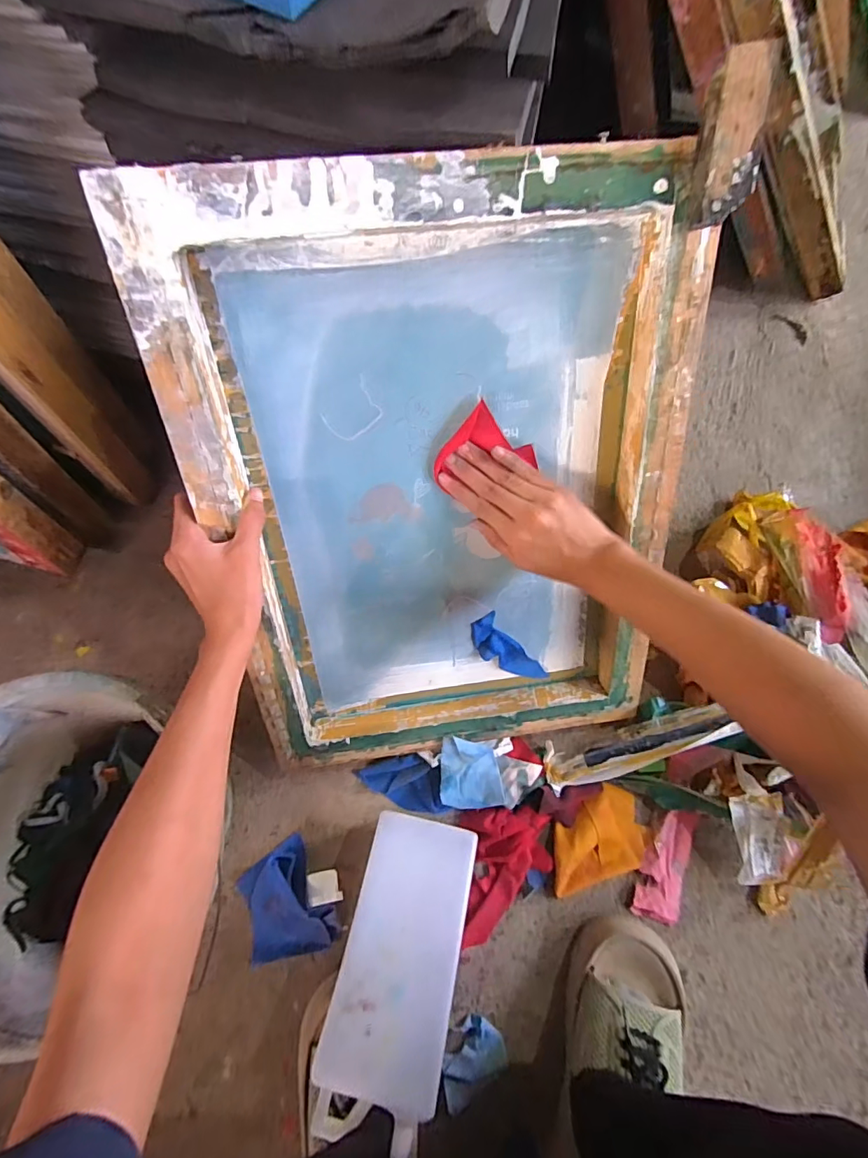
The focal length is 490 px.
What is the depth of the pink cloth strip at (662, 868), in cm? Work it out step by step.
Endpoints: (674, 811), (653, 921)
Real size ≈ 11.6 cm
Size in pixels = √((674 − 653)² + (921 − 811)²) = 112 px
Depth = focal length × real size ÷ size in pixels = 490 × 11.6 ÷ 112 = 50.8 cm
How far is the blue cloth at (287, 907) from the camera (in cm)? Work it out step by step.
Endpoints: (289, 836), (315, 953)
Real size ≈ 11.5 cm
Size in pixels = √((315 − 289)² + (953 − 836)²) = 120 px
Depth = focal length × real size ÷ size in pixels = 490 × 11.5 ÷ 120 = 47.0 cm
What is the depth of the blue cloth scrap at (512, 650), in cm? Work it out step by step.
Endpoints: (483, 616), (540, 679)
Real size ≈ 8.7 cm
Size in pixels = √((540 − 483)² + (679 − 616)²) = 85 px
Depth = focal length × real size ÷ size in pixels = 490 × 8.7 ÷ 85 = 50.2 cm
